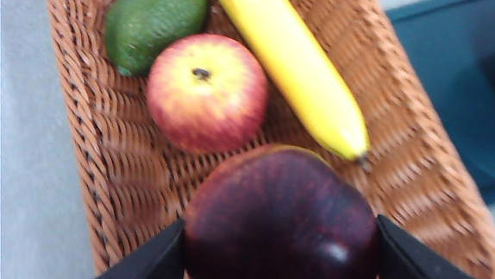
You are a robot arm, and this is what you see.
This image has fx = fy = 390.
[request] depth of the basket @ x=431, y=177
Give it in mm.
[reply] Around 222 mm.
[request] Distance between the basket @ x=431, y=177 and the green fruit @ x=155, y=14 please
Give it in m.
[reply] About 0.192 m apart.
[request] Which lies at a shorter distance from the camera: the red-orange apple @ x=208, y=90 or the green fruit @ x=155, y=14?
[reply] It looks like the red-orange apple is nearer.
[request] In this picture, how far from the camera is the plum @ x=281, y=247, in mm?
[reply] 98 mm, roughly.
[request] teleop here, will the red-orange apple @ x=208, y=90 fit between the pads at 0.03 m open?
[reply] No.
